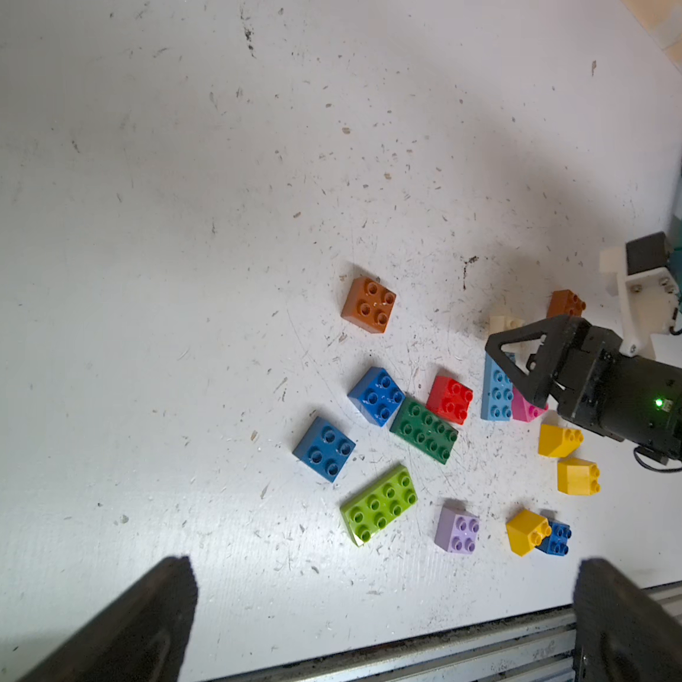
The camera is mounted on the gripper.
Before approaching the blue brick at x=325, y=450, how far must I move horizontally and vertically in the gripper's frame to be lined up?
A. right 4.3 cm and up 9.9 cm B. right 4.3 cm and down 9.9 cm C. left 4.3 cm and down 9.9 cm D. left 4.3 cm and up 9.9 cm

C.

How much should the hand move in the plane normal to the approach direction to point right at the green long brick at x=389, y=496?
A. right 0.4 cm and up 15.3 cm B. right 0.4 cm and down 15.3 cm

B.

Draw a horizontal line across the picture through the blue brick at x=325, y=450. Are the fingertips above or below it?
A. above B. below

B.

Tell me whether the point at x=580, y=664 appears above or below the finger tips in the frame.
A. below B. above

A.

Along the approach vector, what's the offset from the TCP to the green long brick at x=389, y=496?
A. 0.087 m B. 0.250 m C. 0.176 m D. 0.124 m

C.

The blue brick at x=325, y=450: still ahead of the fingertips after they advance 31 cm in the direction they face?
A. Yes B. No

B.

